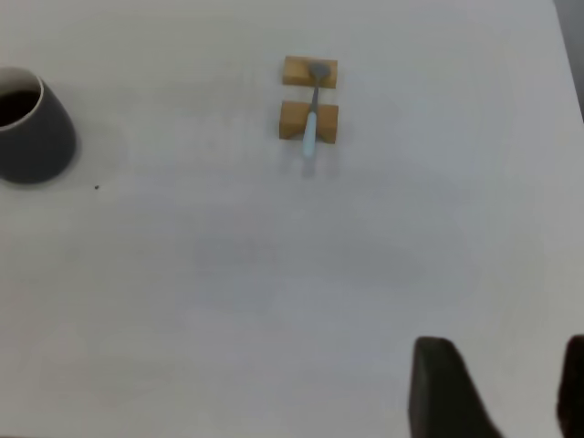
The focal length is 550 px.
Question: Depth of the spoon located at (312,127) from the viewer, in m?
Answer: 0.563 metres.

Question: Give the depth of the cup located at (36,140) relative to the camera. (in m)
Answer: 0.516 metres.

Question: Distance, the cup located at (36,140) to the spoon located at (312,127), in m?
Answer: 0.262 metres.

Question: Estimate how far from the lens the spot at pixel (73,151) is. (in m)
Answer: 0.576 metres.

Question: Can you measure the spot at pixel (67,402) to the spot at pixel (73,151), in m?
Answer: 0.252 metres.

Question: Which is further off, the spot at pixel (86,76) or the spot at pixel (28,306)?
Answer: The spot at pixel (86,76).

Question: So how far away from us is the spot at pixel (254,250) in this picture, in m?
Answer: 0.535 metres.

